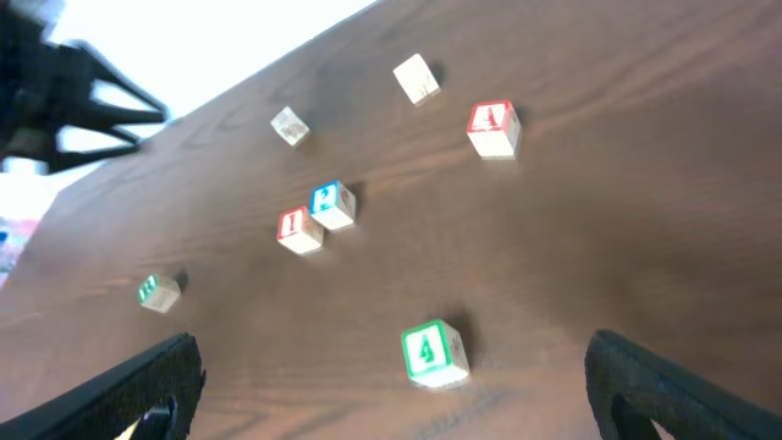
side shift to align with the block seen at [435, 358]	2.8 cm to the right
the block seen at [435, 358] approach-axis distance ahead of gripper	10.8 cm
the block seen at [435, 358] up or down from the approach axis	down
